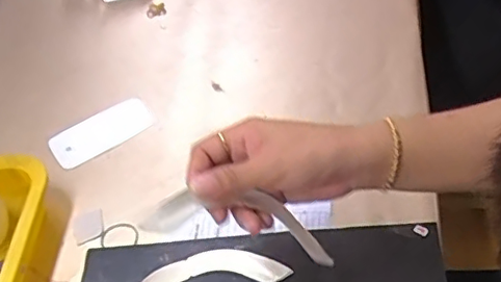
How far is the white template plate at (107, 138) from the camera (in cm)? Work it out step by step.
Edges: (54, 157), (148, 109)
Real size ≈ 11.1 cm
Size in pixels = √((148 − 54)² + (157 − 109)²) = 106 px
Focal length ≈ 590 px
Distance from the camera = focal length × real size ÷ size in pixels = 590 × 11.1 ÷ 106 = 61.8 cm
